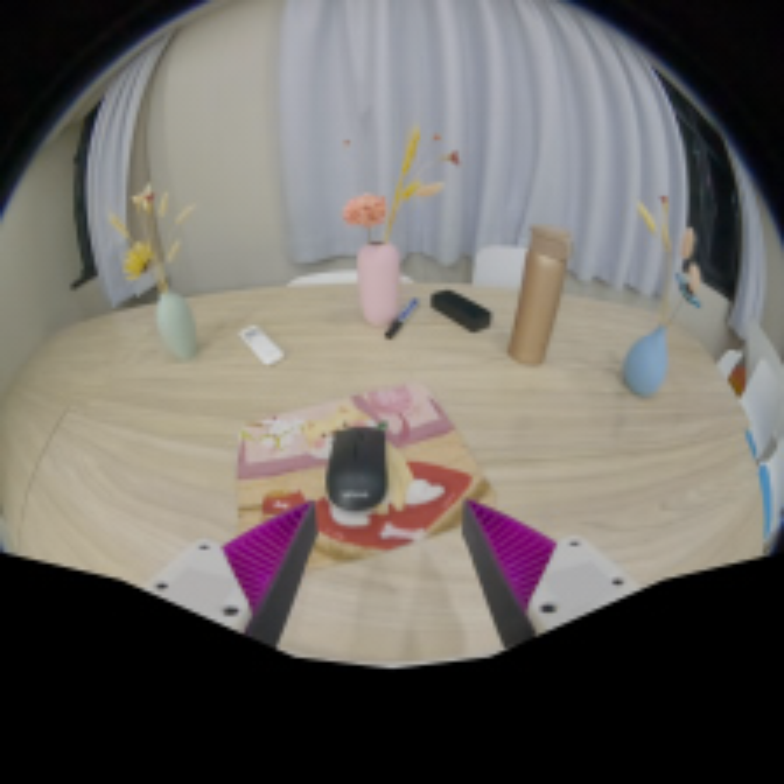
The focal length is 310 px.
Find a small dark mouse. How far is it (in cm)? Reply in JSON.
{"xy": [358, 460], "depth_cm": 28.5}
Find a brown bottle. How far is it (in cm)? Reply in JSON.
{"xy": [547, 253], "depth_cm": 33.9}
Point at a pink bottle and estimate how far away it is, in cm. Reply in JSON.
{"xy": [376, 264], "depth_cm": 45.7}
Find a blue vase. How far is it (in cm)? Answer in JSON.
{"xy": [645, 362], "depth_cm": 35.1}
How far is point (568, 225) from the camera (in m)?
0.89
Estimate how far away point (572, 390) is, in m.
0.41
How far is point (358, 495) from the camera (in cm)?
26.3
